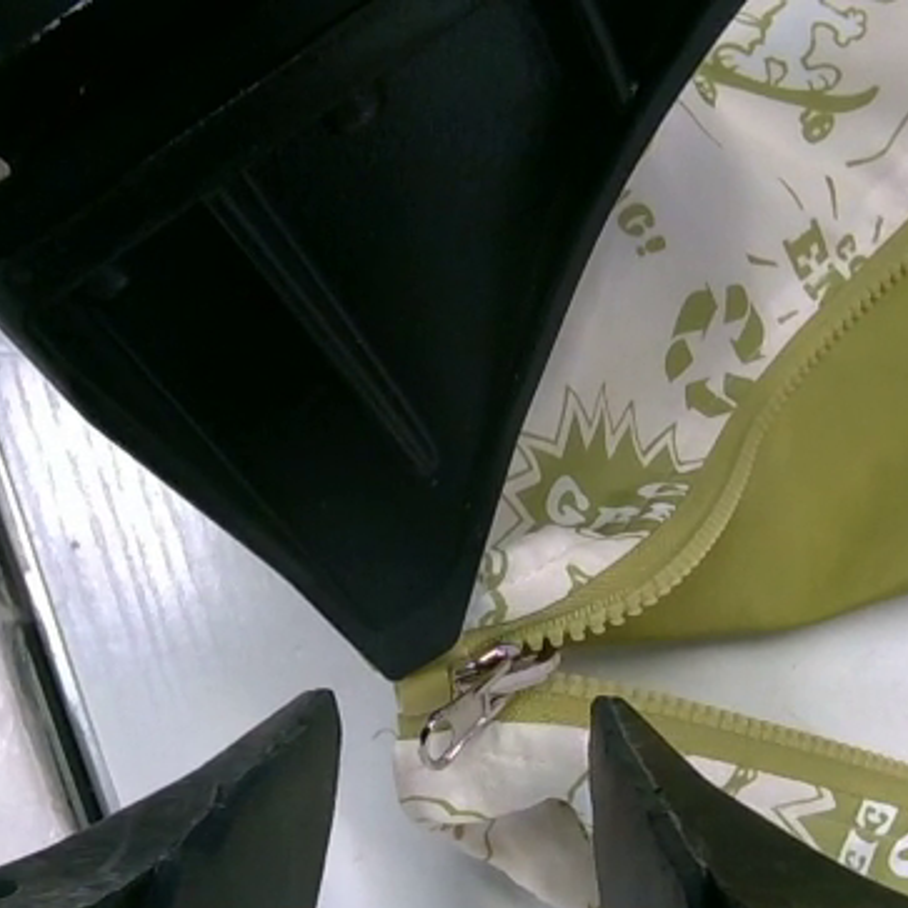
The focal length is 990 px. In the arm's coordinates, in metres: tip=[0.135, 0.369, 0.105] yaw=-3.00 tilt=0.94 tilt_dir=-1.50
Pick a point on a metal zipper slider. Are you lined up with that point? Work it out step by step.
Metal zipper slider: at (489, 681)
Spot straight below the gripper: (457, 713)
Gap right in the picture ≈ 0.005 m
Gap up in the picture ≈ 0.005 m
Picture right, in the arm's axes = (cos(yaw), sin(yaw)) = (cos(-3.00), sin(-3.00)) = (-0.990, -0.141)
Picture up, in the arm's axes = (-sin(yaw), cos(yaw)) = (0.141, -0.990)
Move = gap right × picture right + gap up × picture up = 0.005 × (-0.990, -0.141) + 0.005 × (0.141, -0.990) = (-0.004, -0.006) m
Goal = tip + move = (0.135, 0.369) + (-0.004, -0.006) = (0.131, 0.363) m
Length of the move = √((-0.004)² + (-0.006)²) = 0.007 m
Lined up (within 0.02 m)? 0.007 < 0.02, so yes
